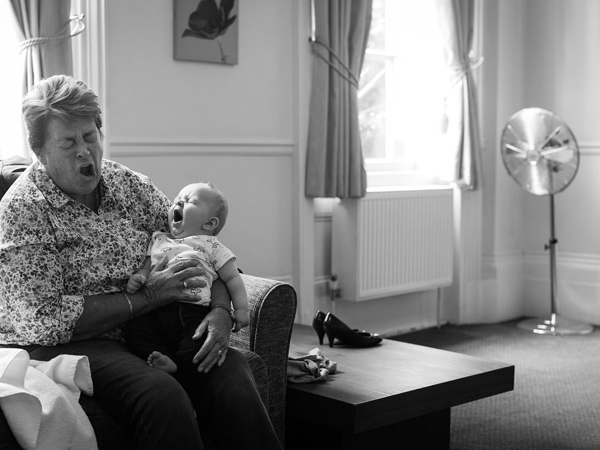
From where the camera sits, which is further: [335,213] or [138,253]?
[335,213]

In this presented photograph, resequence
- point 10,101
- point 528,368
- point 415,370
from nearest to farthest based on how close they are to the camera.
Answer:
point 415,370, point 10,101, point 528,368

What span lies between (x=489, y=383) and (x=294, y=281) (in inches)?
61.3

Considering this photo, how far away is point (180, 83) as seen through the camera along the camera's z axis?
3663mm

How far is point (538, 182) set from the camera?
15.6 feet

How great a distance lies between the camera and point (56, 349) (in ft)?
6.76

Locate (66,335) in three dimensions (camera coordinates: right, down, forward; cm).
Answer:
(-58, 27, 206)

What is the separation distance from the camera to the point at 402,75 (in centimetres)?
501

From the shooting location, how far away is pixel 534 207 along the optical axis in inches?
211

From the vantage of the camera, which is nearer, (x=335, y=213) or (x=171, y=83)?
(x=171, y=83)

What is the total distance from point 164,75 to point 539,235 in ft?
9.34

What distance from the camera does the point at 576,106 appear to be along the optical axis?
17.0 feet

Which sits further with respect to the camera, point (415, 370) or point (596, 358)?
point (596, 358)

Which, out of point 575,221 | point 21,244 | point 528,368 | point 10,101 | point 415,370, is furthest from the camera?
point 575,221

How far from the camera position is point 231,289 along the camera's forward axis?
7.57 feet

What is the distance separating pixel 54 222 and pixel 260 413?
0.71 m

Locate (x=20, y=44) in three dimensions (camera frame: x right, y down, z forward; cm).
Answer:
(-101, -65, 302)

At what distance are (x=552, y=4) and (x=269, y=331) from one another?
369cm

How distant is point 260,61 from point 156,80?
1.97 ft

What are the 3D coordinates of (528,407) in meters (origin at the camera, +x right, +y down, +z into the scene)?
(0.93, 0.74, 3.40)

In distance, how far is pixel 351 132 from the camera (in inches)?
167

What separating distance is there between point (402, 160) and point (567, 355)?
58.5 inches

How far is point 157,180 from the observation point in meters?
3.59
